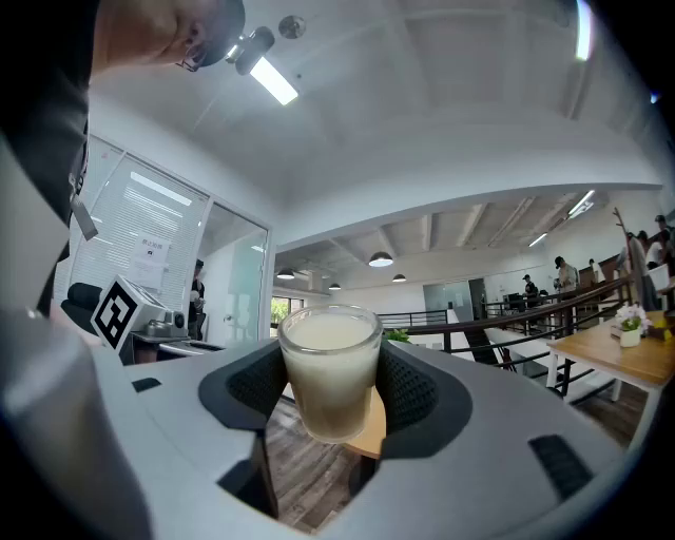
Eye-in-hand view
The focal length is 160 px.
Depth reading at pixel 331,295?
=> 8.06 meters.
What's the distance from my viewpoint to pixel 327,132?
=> 2.01 meters.
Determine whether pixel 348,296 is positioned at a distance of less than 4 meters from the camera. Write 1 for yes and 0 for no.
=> 0
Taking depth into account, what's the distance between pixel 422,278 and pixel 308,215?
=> 5.93 meters.
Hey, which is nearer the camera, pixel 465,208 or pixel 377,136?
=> Pixel 377,136.
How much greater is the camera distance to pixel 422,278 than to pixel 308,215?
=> 4.02 meters.
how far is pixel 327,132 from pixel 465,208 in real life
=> 4.21 meters.
